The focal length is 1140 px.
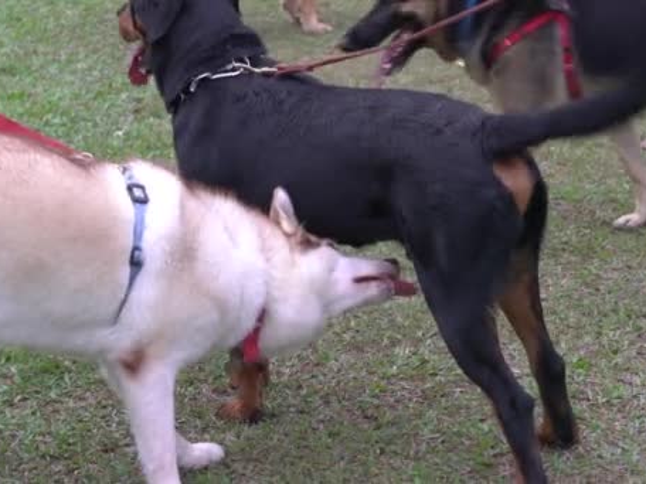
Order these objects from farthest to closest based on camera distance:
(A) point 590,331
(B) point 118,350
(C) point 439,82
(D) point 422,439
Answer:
(C) point 439,82 → (A) point 590,331 → (D) point 422,439 → (B) point 118,350

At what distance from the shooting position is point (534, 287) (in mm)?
3671

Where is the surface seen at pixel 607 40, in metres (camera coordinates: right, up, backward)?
(1.29, 0.92, -5.18)

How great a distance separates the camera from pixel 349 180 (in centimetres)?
350

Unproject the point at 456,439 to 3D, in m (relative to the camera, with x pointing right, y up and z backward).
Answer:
(0.46, -0.67, -3.89)

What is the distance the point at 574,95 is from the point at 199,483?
267 centimetres

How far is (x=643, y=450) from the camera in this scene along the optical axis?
3.78 meters

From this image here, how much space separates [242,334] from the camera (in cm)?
342

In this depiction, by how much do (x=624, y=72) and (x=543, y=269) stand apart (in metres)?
0.95

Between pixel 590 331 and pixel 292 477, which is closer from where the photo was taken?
pixel 292 477

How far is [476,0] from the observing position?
16.9 ft

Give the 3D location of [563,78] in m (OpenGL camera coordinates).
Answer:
(1.11, 0.76, -5.28)

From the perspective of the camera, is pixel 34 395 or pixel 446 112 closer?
pixel 446 112

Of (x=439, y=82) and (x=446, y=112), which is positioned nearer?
(x=446, y=112)

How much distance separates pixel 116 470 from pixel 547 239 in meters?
2.64

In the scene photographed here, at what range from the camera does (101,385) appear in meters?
4.23

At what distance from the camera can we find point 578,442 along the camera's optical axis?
3.81m

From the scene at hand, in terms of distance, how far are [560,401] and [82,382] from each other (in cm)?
175

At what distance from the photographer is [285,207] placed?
3.49 meters

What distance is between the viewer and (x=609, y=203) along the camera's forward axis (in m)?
6.06

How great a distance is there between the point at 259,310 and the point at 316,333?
0.24 metres

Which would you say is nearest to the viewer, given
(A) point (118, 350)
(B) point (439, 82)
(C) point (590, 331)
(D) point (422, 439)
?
(A) point (118, 350)

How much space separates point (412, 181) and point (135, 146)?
368 cm
